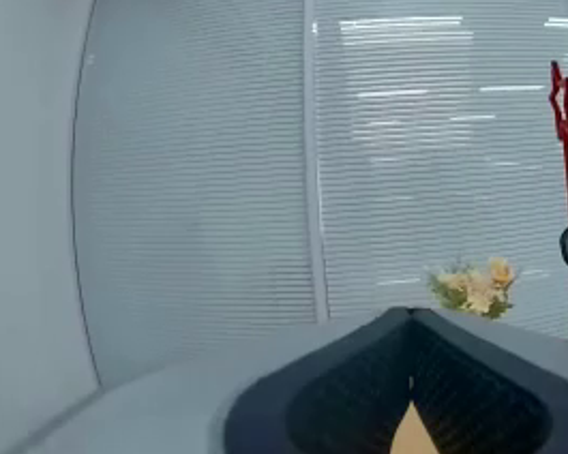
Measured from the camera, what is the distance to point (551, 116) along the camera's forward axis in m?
0.807

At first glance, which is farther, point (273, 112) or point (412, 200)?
point (273, 112)

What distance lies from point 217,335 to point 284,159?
27.66 inches

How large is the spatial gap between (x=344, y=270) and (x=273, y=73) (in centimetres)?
74.2

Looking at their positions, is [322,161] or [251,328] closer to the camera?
[322,161]

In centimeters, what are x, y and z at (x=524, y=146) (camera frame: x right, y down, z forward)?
(79.3, -24.8, 85.7)

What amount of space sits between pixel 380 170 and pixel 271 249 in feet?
1.535

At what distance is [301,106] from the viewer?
1.093 meters

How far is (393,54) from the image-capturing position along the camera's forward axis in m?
0.968

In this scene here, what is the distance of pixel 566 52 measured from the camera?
74.9cm

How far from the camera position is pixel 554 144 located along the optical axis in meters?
0.818

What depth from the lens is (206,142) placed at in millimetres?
1224

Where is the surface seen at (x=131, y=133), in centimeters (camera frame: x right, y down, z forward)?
(-63.9, -35.1, 133.5)

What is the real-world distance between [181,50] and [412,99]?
0.946 meters

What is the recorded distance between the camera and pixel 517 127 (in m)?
0.856

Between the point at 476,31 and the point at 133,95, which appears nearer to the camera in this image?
the point at 476,31

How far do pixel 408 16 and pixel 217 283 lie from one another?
120.5 centimetres

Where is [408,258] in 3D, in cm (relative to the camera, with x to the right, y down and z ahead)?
(39.8, 11.4, 102.6)

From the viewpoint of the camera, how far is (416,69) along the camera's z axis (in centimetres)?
94.8

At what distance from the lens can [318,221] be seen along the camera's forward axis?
1.099m

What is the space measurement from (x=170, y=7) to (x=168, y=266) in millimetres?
1058
